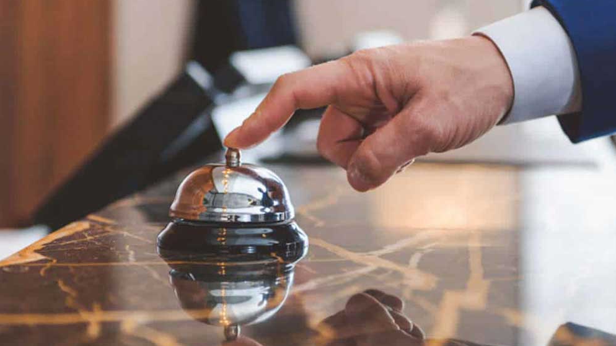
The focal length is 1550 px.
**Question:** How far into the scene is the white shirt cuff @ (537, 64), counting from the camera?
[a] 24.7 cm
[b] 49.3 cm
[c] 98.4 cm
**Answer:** c

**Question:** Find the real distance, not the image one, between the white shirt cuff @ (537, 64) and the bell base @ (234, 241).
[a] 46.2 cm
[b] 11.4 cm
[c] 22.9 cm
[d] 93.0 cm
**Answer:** c

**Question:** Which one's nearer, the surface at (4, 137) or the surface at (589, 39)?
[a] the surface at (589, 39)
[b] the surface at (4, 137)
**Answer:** a

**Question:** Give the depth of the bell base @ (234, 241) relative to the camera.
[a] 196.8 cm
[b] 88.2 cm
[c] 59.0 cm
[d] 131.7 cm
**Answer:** b

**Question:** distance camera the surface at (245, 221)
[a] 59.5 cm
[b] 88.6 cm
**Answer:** b

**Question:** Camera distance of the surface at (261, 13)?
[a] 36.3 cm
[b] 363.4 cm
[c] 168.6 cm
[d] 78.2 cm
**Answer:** b

